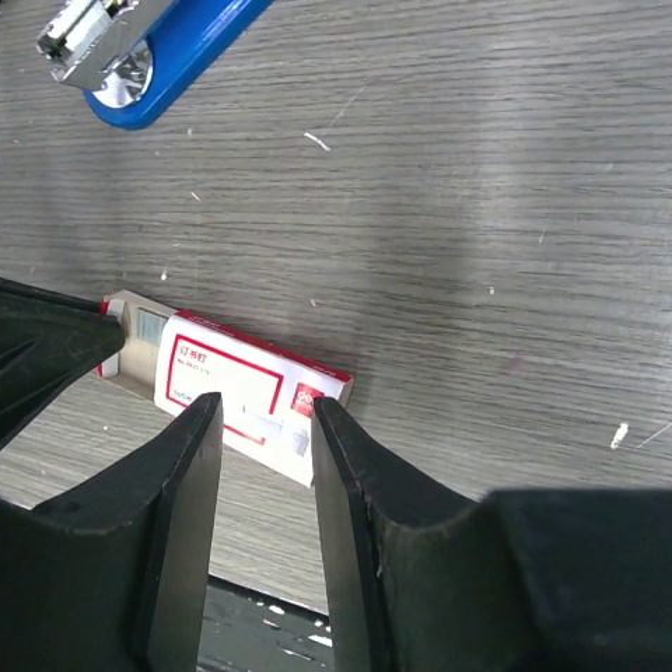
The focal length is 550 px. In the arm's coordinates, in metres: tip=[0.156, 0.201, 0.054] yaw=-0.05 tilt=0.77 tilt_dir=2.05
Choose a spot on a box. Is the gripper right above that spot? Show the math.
Box: pixel (179, 356)
Spot straight below the gripper: (312, 377)
Error right in the image ≈ -0.050 m
Error up in the image ≈ 0.002 m
Image right, in the arm's axes = (cos(yaw), sin(yaw)) = (cos(-0.05), sin(-0.05)) = (0.999, -0.050)
Image up, in the arm's axes = (-sin(yaw), cos(yaw)) = (0.050, 0.999)
Move = error right × image right + error up × image up = -0.050 × (0.999, -0.050) + 0.002 × (0.050, 0.999) = (-0.050, 0.004) m
Target = tip + move = (0.156, 0.201) + (-0.050, 0.004) = (0.106, 0.205) m
Distance to move = √((-0.050)² + 0.004²) = 0.050 m
Lined up (within 0.02 m)? 0.050 ≥ 0.02, so no
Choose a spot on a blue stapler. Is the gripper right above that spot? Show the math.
Blue stapler: pixel (133, 52)
Spot straight below the gripper: (312, 377)
Error right in the image ≈ -0.063 m
Error up in the image ≈ 0.104 m
Image right, in the arm's axes = (cos(yaw), sin(yaw)) = (cos(-0.05), sin(-0.05)) = (0.999, -0.050)
Image up, in the arm's axes = (-sin(yaw), cos(yaw)) = (0.050, 0.999)
Move = error right × image right + error up × image up = -0.063 × (0.999, -0.050) + 0.104 × (0.050, 0.999) = (-0.058, 0.107) m
Target = tip + move = (0.156, 0.201) + (-0.058, 0.107) = (0.098, 0.308) m
Distance to move = √((-0.058)² + 0.107²) = 0.122 m
Lined up (within 0.02 m)? 0.122 ≥ 0.02, so no
